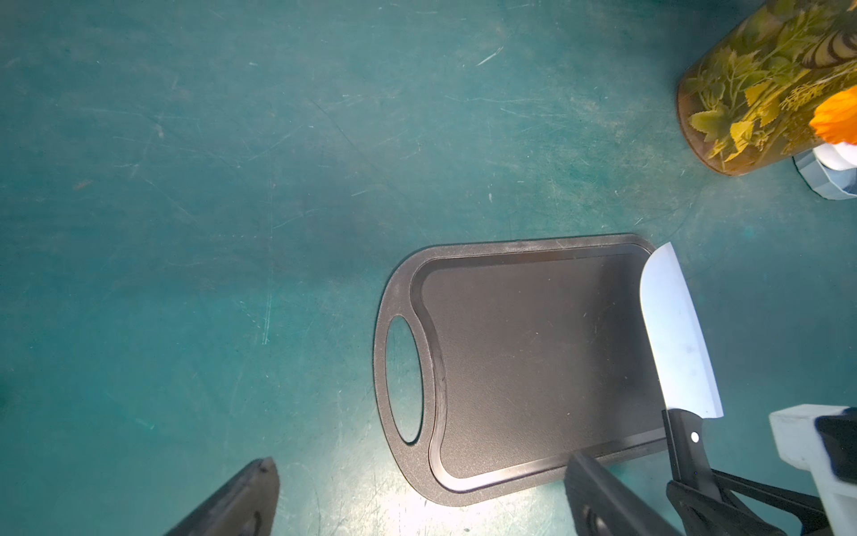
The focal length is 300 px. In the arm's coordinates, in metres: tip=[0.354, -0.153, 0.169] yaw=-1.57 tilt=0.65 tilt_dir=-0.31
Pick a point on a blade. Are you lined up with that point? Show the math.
Blade: pixel (688, 386)
Going straight down, the gripper lands at: (381, 379)
Error right in the image ~ 0.259 m
Error up in the image ~ -0.008 m
Image right, in the arm's axes = (cos(yaw), sin(yaw)) = (cos(-1.57), sin(-1.57)) = (0.001, -1.000)
Image up, in the arm's axes = (-sin(yaw), cos(yaw)) = (1.000, 0.001)
Move = error right * image right + error up * image up = 0.259 * (0.001, -1.000) + (-0.008) * (1.000, 0.001) = (-0.008, -0.259) m
Target = tip + move = (0.354, -0.153) + (-0.008, -0.259) = (0.346, -0.412) m
Distance to move = sqrt((-0.008)**2 + (-0.259)**2) = 0.259 m
Lined up (within 0.02 m)? 0.259 >= 0.02, so no
